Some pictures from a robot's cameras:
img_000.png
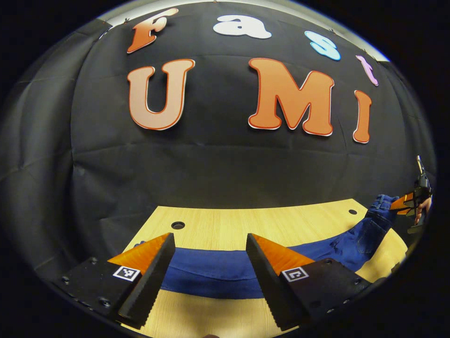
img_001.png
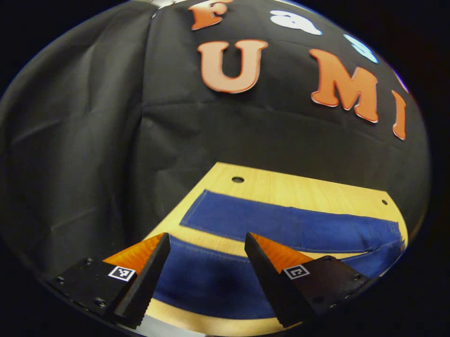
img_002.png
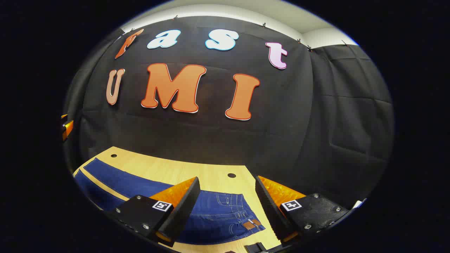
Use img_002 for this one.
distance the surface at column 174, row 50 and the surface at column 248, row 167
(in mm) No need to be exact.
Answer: 970 mm.
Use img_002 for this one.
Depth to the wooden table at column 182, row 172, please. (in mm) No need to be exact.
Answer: 583 mm.
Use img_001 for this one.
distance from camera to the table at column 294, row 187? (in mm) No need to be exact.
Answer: 642 mm.
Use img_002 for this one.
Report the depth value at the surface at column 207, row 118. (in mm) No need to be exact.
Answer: 586 mm.
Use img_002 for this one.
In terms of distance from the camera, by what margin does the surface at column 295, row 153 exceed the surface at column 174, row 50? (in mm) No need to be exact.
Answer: 209 mm.
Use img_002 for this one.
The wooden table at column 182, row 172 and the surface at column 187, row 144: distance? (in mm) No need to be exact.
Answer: 192 mm.
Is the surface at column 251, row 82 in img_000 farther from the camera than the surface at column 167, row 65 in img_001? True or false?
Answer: False.
